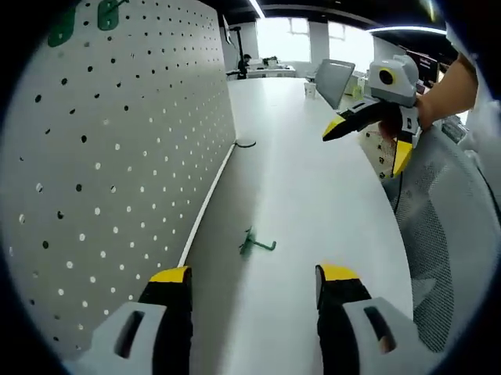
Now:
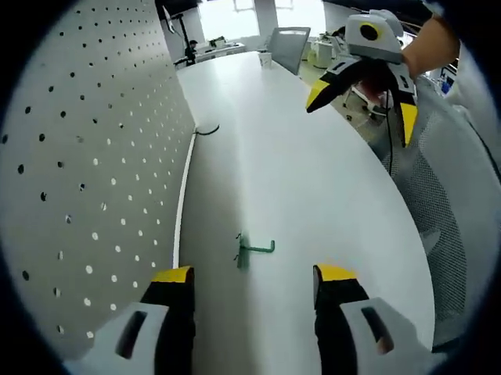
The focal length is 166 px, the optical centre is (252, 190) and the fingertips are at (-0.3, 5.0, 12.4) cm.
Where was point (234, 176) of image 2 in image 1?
[258, 186]
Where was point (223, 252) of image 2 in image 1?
[230, 242]
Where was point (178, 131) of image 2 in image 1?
[219, 138]
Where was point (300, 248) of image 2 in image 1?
[300, 252]
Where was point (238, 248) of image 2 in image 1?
[244, 239]
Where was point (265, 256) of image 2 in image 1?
[266, 252]
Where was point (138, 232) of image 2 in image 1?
[163, 219]
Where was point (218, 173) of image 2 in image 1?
[245, 181]
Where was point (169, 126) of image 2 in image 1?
[214, 132]
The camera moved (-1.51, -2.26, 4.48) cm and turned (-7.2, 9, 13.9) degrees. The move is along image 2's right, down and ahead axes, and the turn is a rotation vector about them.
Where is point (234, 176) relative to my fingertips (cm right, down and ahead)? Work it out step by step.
Same point in image 1: (258, 186)
Lens distortion: small
With the camera's turn undone = (258, 186) rotated by (7.2, -9, -13.9) degrees = (228, 167)
Parallax in y = 167 − 176 = -9 px, too small to triangulate
Estimated depth ≈ 25.9 cm
Right of the camera = (x − centre x) × depth ÷ focal length = (234 − 252) × 25.9 ÷ 166 = -2.8 cm
Down from the camera = (y − centre y) × depth ÷ focal length = (176 − 190) × 25.9 ÷ 166 = -2.2 cm
Offset = (right, down, depth) − fingertips = (-2.8, -2.2, 25.9) − (-0.3, 5.0, 12.4) = (-2.5, -7.2, 13.5) cm
Would closing now pinch that exact spot? no
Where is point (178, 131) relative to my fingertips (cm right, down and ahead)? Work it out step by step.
Same point in image 1: (219, 138)
Lens distortion: too large to triangulate
Estimated depth ≈ 25.9 cm
Right of the camera ≈ -13.2 cm
Down from the camera ≈ -10.5 cm
Offset = (right, down, depth) − fingertips = (-13.2, -10.5, 25.9) − (-0.3, 5.0, 12.4) = (-12.9, -15.5, 13.5) cm
Would closing now pinch that exact spot? no
